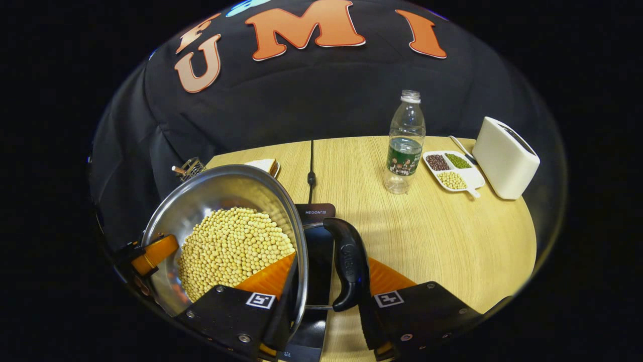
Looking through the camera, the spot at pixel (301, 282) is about 0.08 metres away.
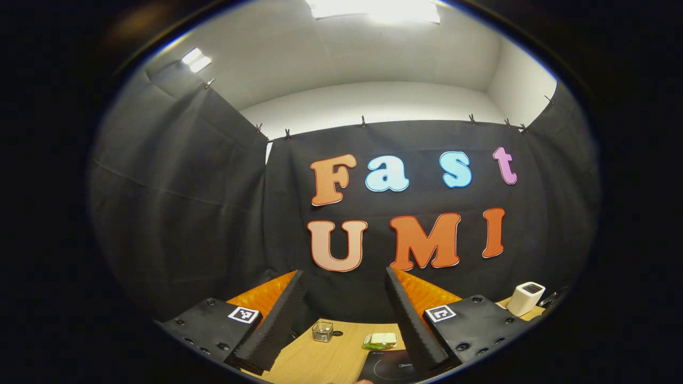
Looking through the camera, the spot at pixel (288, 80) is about 1.82 metres away.
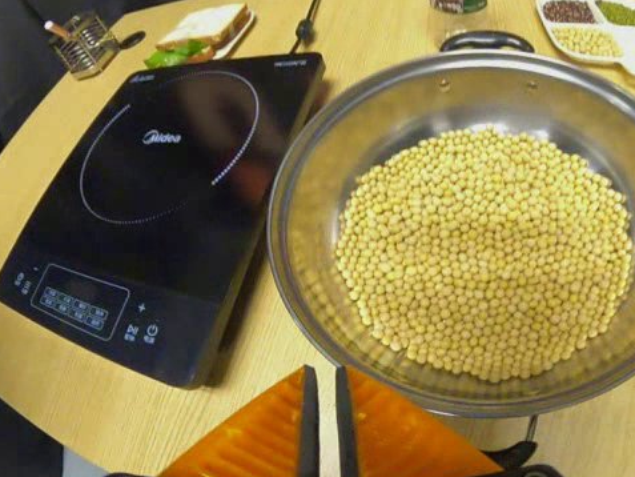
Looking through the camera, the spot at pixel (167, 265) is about 0.26 metres away.
